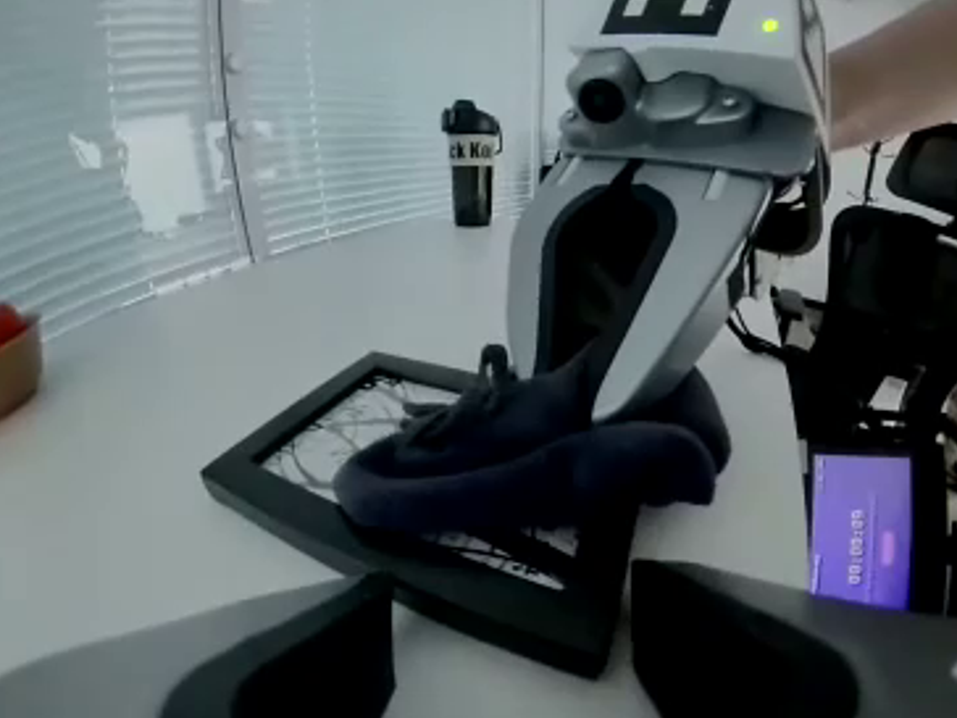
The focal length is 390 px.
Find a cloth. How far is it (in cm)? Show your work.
Position in the image: (516, 456)
Endpoints: (518, 382), (542, 527)
Size in pixels = √((542 - 518)² + (527 - 382)²) = 147 px
True size ≈ 4.4 cm
Distance from the camera = focal length · true size / size in pixels = 390 · 4.4 / 147 = 11.7 cm
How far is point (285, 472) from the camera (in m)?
0.148
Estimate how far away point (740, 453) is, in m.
0.174
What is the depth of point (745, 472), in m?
0.163
